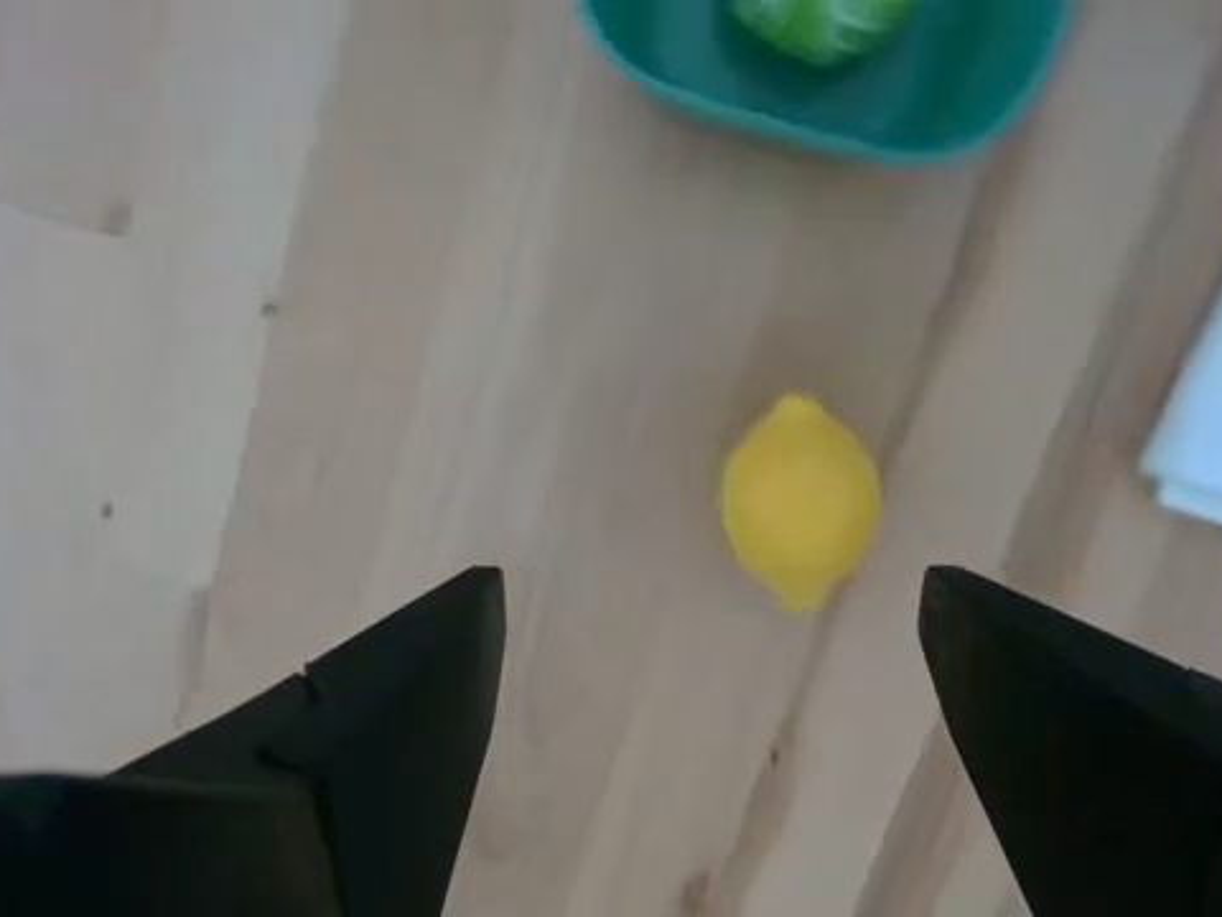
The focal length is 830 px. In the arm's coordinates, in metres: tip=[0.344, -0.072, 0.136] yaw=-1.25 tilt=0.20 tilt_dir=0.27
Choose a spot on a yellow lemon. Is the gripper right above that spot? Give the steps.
Yellow lemon: pixel (800, 500)
Where the gripper would land: (677, 461)
Offset right in the image ≈ 0.030 m
Offset up in the image ≈ -0.006 m
Image right, in the arm's axes = (cos(yaw), sin(yaw)) = (cos(-1.25), sin(-1.25)) = (0.315, -0.949)
Image up, in the arm's axes = (-sin(yaw), cos(yaw)) = (0.949, 0.315)
Move = offset right × image right + offset up × image up = 0.030 × (0.315, -0.949) + (-0.006) × (0.949, 0.315) = (0.004, -0.030) m
Target = tip + move = (0.344, -0.072) + (0.004, -0.030) = (0.348, -0.102) m
Length of the move = √(0.004² + (-0.030)²) = 0.030 m
Lined up (within 0.02 m)? 0.030 ≥ 0.02, so no
